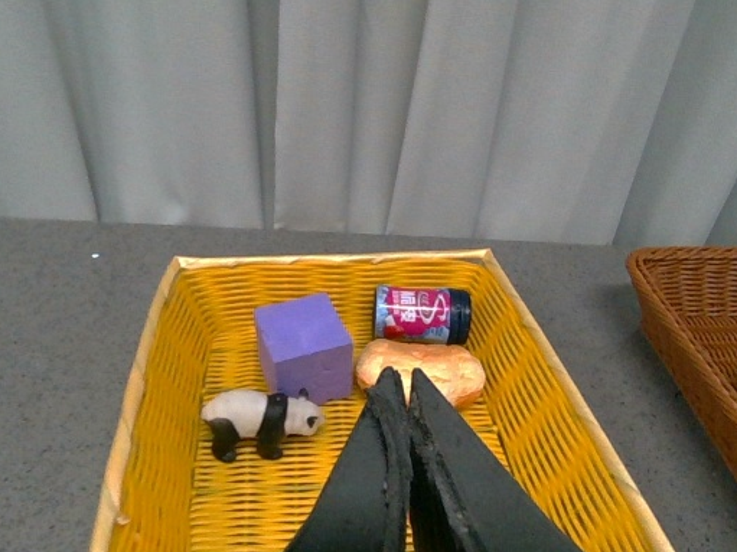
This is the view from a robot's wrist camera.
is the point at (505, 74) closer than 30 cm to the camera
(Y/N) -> N
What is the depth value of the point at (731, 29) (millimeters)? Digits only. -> 559
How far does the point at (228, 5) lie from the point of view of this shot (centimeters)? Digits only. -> 49.9
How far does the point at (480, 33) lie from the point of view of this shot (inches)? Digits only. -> 20.3
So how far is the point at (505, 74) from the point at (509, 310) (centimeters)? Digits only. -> 24.3
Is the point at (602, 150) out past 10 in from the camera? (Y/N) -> Y
